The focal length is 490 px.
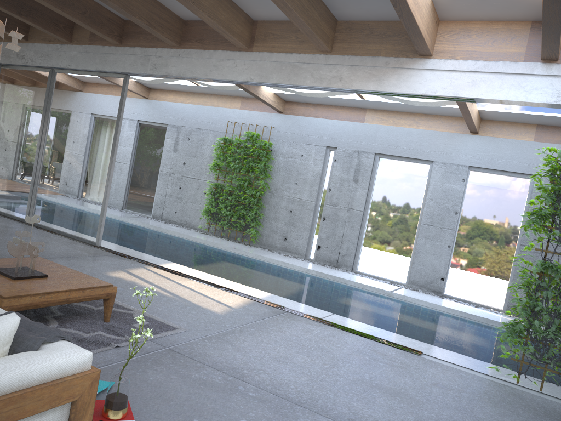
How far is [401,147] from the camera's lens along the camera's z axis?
9.61 metres

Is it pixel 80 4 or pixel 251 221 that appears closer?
pixel 80 4

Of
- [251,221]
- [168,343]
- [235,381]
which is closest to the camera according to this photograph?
[235,381]

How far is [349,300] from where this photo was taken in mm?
7568

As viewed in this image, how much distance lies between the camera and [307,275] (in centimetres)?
905

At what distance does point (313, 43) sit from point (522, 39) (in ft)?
7.08

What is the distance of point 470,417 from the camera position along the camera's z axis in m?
3.78

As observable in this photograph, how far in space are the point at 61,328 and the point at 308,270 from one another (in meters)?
5.87

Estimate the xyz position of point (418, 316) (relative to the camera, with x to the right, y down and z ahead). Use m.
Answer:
(2.10, 1.60, 7.38)

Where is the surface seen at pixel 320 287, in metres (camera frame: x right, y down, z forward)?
(0.67, 1.29, 8.14)

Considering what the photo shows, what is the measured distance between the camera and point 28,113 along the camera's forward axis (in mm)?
8691

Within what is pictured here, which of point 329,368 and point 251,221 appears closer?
point 329,368

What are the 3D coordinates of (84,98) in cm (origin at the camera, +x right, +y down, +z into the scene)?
(-323, -184, 800)

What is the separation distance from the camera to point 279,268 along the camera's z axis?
924cm

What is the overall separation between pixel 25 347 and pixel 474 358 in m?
4.94

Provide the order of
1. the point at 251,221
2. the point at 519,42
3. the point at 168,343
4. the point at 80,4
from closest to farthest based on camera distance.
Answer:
1. the point at 168,343
2. the point at 519,42
3. the point at 80,4
4. the point at 251,221

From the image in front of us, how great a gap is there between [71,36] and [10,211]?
3.33 meters

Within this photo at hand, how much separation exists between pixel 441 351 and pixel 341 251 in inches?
185

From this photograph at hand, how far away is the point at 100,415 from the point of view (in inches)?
104

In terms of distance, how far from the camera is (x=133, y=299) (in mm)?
5196

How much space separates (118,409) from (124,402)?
0.05m

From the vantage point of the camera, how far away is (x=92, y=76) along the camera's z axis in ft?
26.0

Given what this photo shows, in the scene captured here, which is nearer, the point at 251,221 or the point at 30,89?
the point at 30,89
